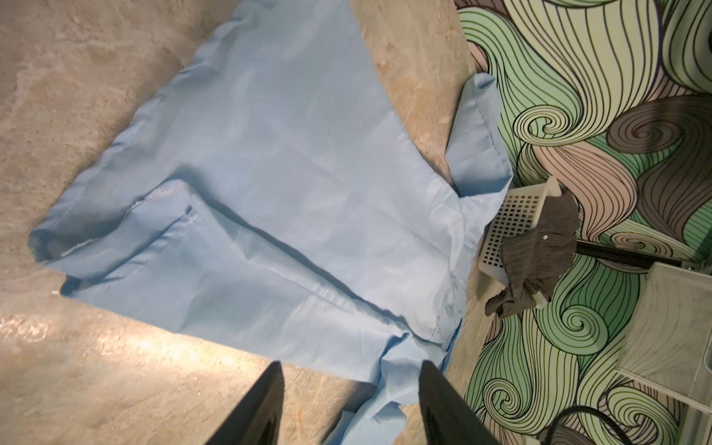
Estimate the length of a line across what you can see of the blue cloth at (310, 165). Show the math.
True span ≈ 33.5 cm
Opposite edges: (212, 341), (370, 59)
Apparent span = √((370 − 212)² + (341 − 59)²) = 323 px
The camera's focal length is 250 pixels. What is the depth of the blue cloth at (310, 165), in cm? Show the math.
Depth = focal length × true span / apparent span = 250 × 33.5 / 323 = 25.9 cm
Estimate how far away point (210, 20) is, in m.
0.198
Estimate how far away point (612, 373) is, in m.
0.647
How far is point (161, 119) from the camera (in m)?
0.190
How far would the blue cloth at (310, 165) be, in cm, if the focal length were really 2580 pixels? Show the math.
Depth = focal length × true span / apparent span = 2580 × 33.5 / 323 = 267.6 cm
